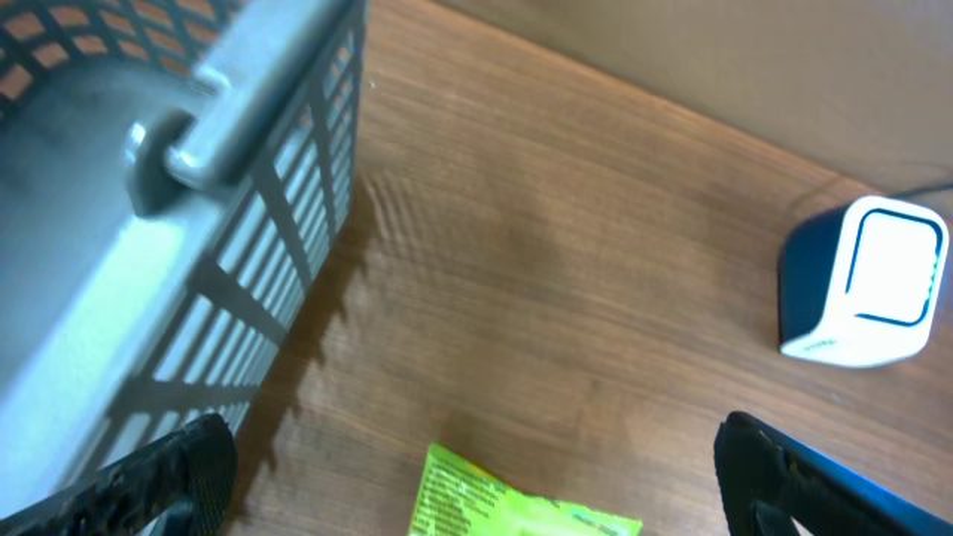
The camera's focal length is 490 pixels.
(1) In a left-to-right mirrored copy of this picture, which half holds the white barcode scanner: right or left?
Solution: left
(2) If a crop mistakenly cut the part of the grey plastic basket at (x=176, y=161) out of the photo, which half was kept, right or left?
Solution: right
